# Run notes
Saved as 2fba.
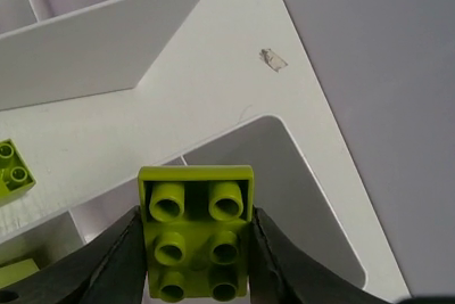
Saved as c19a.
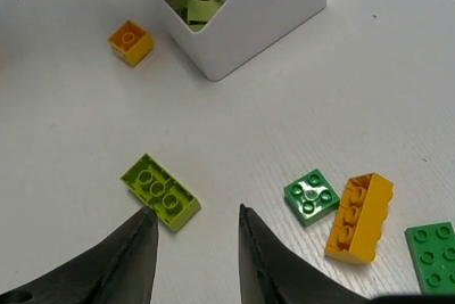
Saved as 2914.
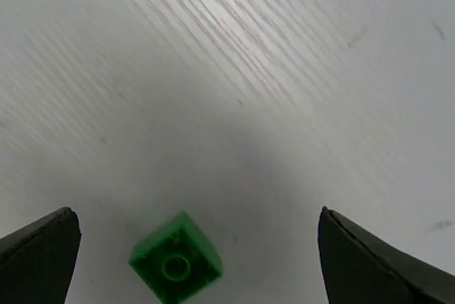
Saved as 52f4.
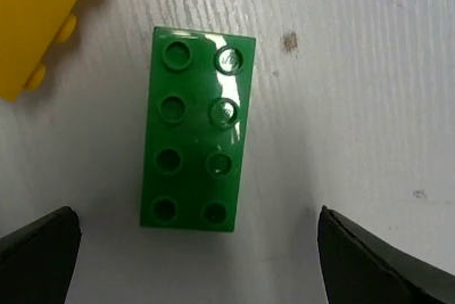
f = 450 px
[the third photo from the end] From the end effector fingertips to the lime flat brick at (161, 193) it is 9 in.
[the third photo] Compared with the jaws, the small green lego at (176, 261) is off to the left.
